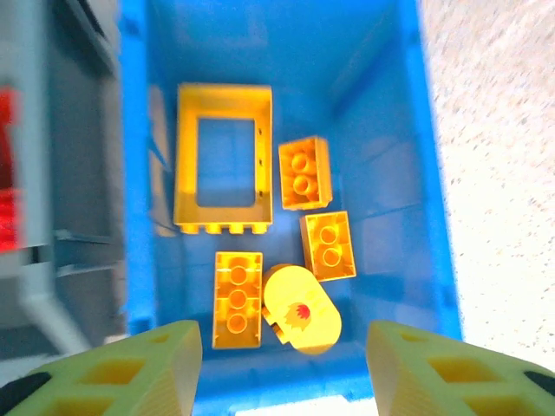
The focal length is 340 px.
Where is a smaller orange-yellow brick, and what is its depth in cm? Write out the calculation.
Location: (238, 285)
Edge pixels: (236, 347), (238, 252)
Size in pixels = √((238 - 236)² + (347 - 252)²) = 95 px
Actual size ≈ 6.3 cm
Distance from the camera = focal length × actual size / size in pixels = 340 × 6.3 / 95 = 22.5 cm
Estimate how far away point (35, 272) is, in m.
0.130
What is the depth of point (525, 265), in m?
0.302
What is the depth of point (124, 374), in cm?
7.1
